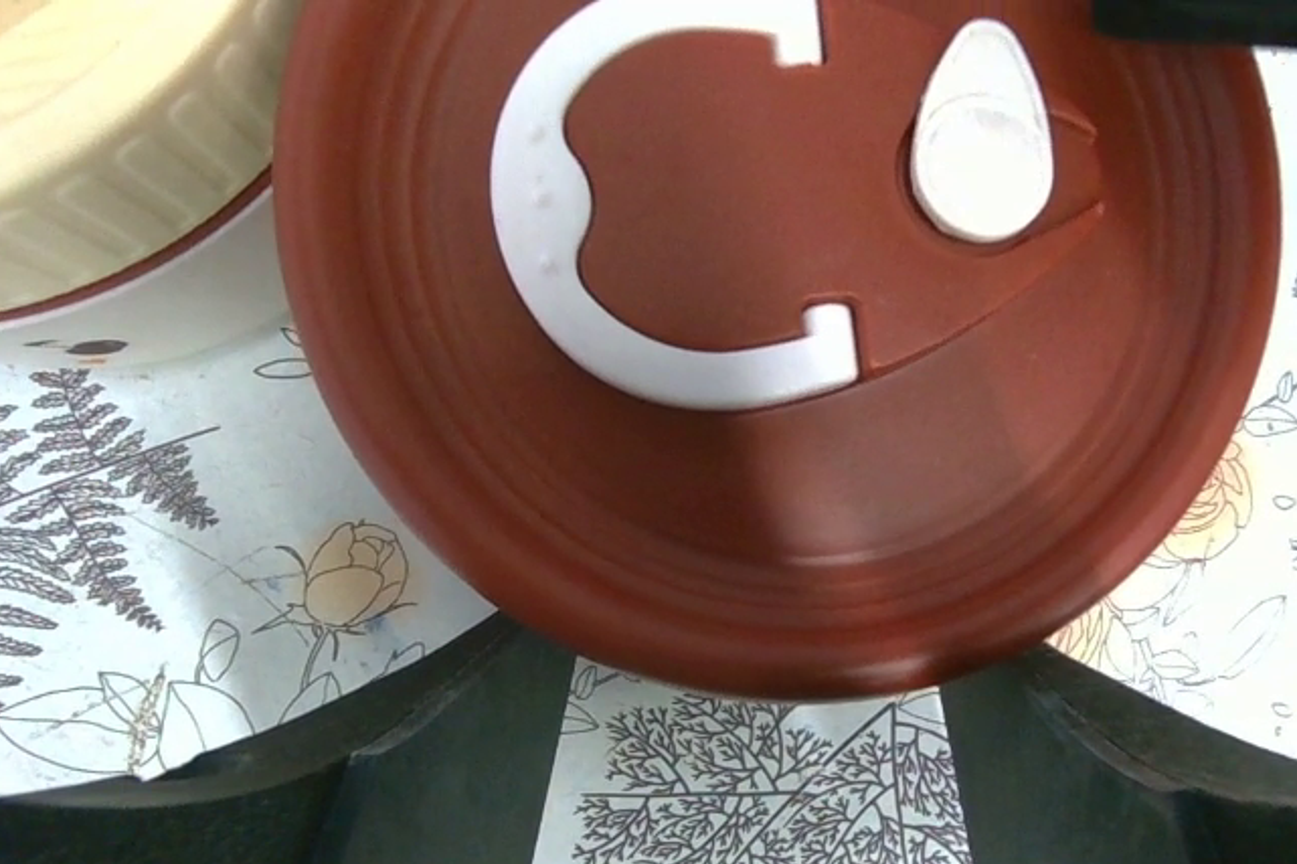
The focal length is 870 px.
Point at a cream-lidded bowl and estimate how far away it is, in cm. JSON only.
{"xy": [96, 102], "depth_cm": 8.5}
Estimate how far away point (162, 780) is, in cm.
7.1
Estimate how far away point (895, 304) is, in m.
0.094
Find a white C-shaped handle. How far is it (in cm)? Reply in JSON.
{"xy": [782, 373], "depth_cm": 9.2}
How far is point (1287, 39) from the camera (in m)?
0.085
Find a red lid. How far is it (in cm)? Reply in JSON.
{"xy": [775, 525], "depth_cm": 9.3}
